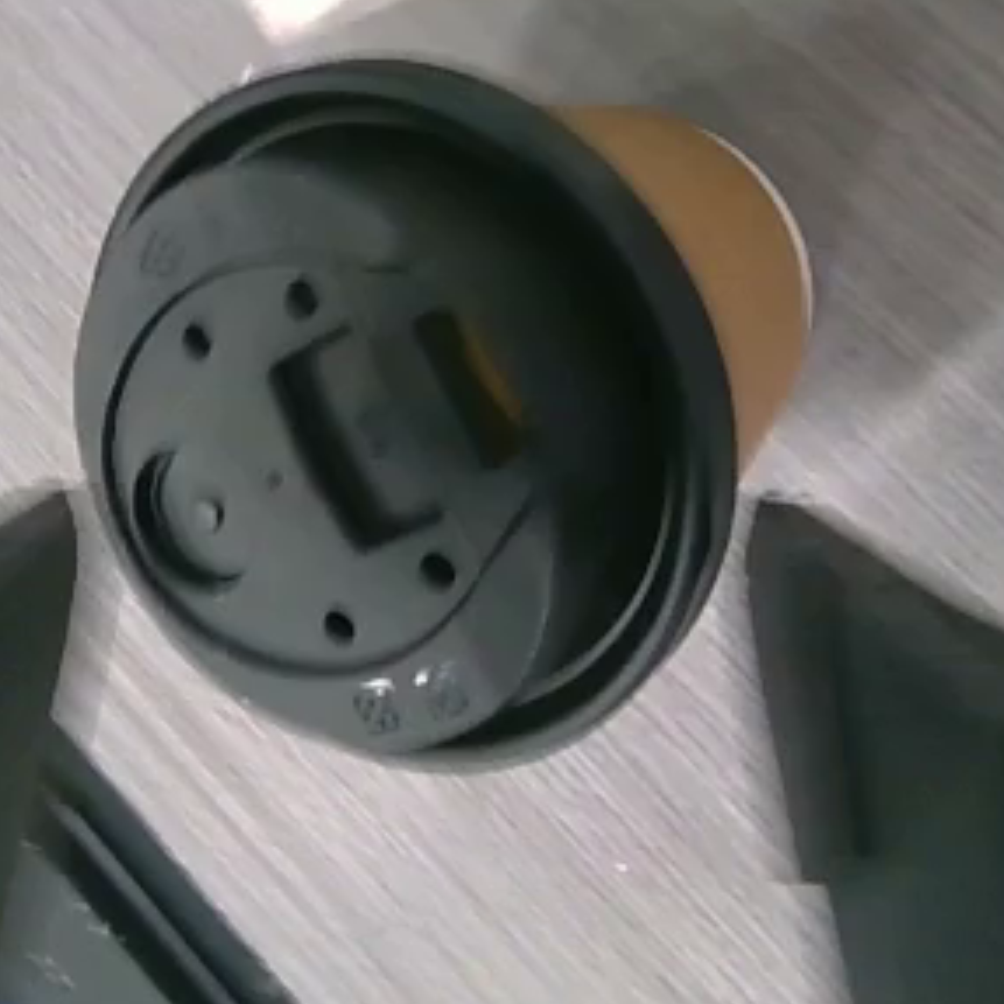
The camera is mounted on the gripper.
What's the depth to the cup seen at <442, 351>? I need it in meters. Answer in JSON. Answer: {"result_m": 0.147}
Estimate the cup seen at <442, 351>'s real width, not how big it looks in the image. I need it in meters. Answer in JSON. Answer: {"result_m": 0.081}
